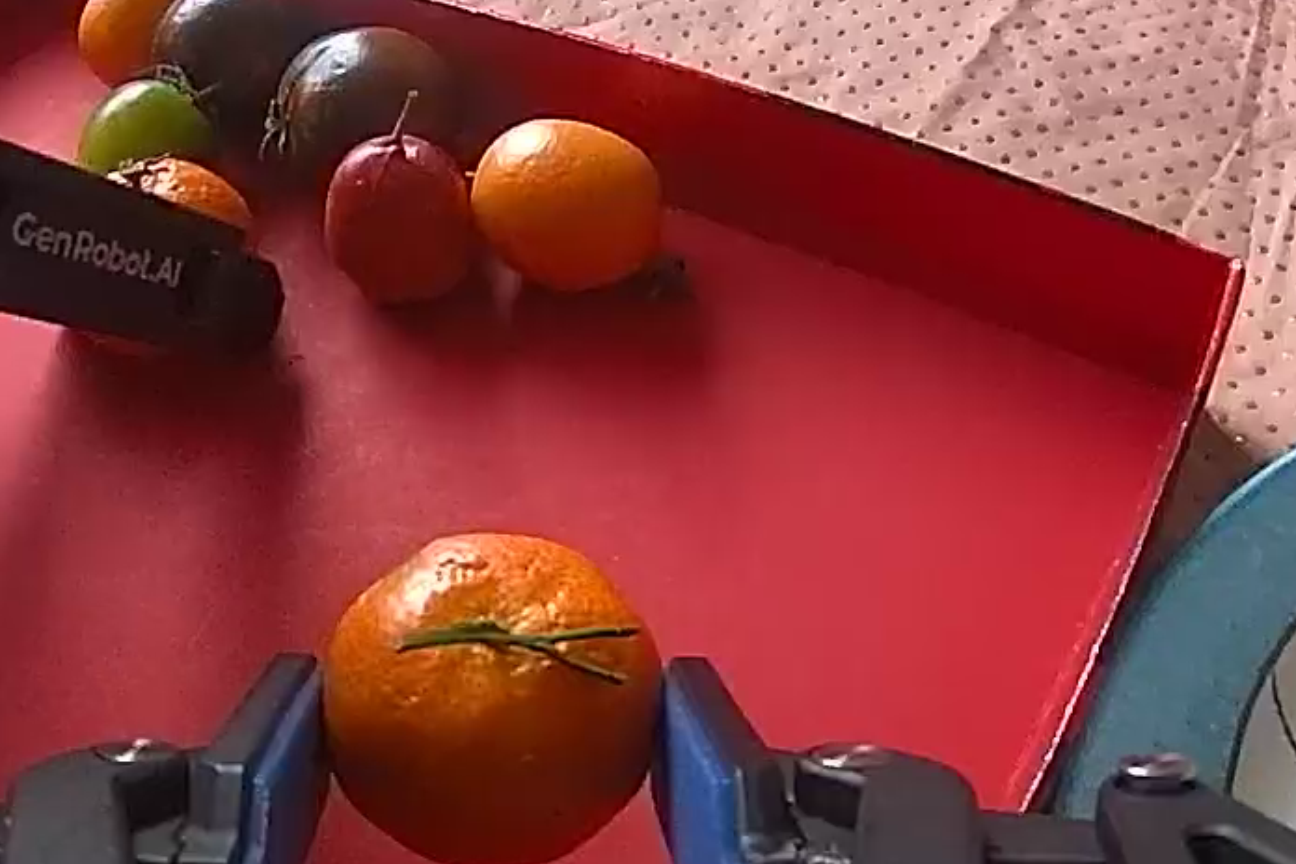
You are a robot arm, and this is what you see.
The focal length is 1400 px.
**Question:** need distance the red tray located at (872, 470) to the red fruit located at (397, 218)
**Answer:** It's about 0.099 m.

**Question:** How wide should I open the fingers to get around the red fruit located at (397, 218)?
**Answer:** Something like 0.028 m.

**Question:** Please report the distance between the lens and the red fruit located at (397, 218).
**Answer:** 0.261 m.

**Question:** Which has the larger depth value, the red tray located at (872, 470) or the green tomato located at (148, 118)?
**Answer:** The green tomato is farther.

